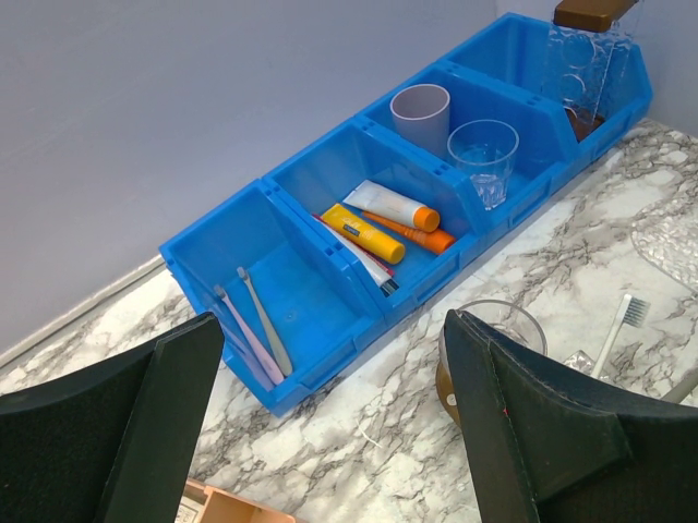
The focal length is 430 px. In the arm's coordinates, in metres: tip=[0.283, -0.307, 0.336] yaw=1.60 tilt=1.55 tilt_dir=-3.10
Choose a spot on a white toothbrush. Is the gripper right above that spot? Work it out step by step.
White toothbrush: at (267, 362)
Where the gripper would land: (424, 497)
Error right in the picture ≈ -0.167 m
Error up in the picture ≈ 0.148 m
Picture right, in the arm's axes = (cos(yaw), sin(yaw)) = (cos(1.60), sin(1.60)) = (-0.029, 1.000)
Picture up, in the arm's axes = (-sin(yaw), cos(yaw)) = (-1.000, -0.029)
Move = error right × picture right + error up × picture up = -0.167 × (-0.029, 1.000) + 0.148 × (-1.000, -0.029) = (-0.143, -0.171) m
Target = tip + move = (0.283, -0.307) + (-0.143, -0.171) = (0.140, -0.478) m
Distance to move = √((-0.143)² + (-0.171)²) = 0.223 m
Lined up (within 0.02 m)? 0.223 ≥ 0.02, so no
